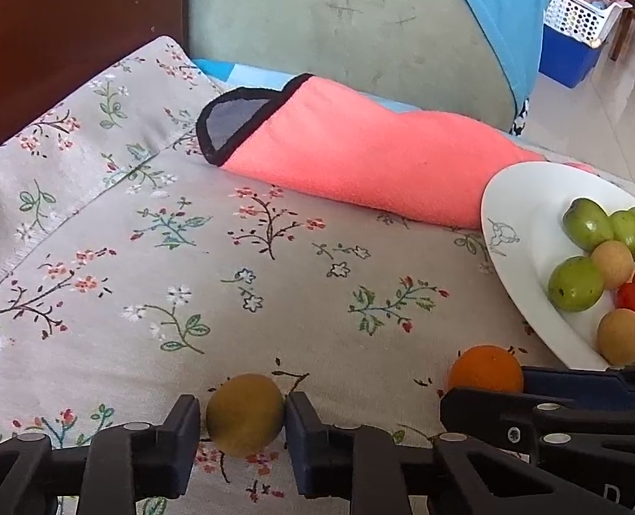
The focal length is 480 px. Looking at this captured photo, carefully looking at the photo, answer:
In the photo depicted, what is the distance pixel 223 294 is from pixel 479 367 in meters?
0.12

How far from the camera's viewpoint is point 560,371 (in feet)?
0.55

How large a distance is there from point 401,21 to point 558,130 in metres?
1.09

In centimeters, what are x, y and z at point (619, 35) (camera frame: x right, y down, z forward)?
(173.5, -124.7, 212.7)

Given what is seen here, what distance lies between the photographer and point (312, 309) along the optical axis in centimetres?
21.8

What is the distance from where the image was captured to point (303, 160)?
270mm

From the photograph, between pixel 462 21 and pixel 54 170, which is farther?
pixel 462 21

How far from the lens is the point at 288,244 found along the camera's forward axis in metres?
0.24

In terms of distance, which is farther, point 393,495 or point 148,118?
point 148,118

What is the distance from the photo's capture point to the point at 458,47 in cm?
37.4

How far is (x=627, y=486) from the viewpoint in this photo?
3.30 inches

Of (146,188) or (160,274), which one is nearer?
(160,274)

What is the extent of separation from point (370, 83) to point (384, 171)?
0.603 ft

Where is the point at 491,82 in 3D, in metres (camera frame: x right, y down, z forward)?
(0.155, -0.152, 0.385)

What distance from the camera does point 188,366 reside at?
0.610ft

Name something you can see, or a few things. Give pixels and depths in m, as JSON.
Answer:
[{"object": "floral cloth", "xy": [91, 256], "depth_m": 0.223}, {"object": "brownish longan", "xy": [244, 415], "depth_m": 0.148}]

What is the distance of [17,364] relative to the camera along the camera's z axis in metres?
0.17

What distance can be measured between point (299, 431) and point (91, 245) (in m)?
0.17
